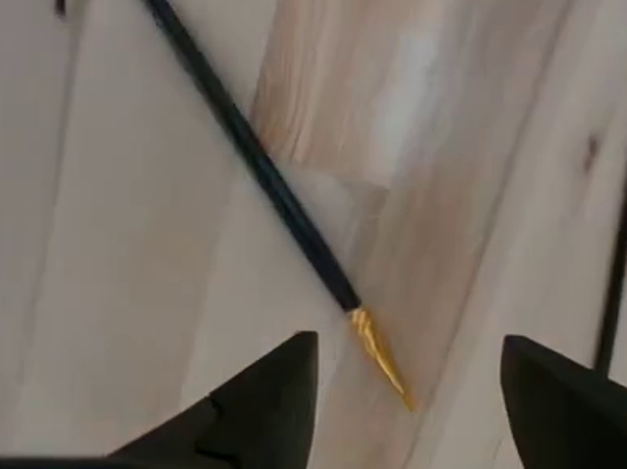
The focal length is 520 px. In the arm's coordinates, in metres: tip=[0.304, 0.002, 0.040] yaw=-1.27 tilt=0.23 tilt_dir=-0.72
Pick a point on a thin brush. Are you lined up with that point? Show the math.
Thin brush: at (269, 179)
Spot straight below the gripper: (365, 289)
Error right in the image ≈ -0.028 m
Error up in the image ≈ 0.033 m
Image right, in the arm's axes = (cos(yaw), sin(yaw)) = (cos(-1.27), sin(-1.27)) = (0.296, -0.955)
Image up, in the arm's axes = (-sin(yaw), cos(yaw)) = (0.955, 0.296)
Move = error right * image right + error up * image up = -0.028 * (0.296, -0.955) + 0.033 * (0.955, 0.296) = (0.023, 0.037) m
Goal = tip + move = (0.304, 0.002) + (0.023, 0.037) = (0.327, 0.039) m
Length of the move = sqrt(0.023^2 + 0.037^2) = 0.044 m
Lined up (within 0.02 m)? 0.044 >= 0.02, so no
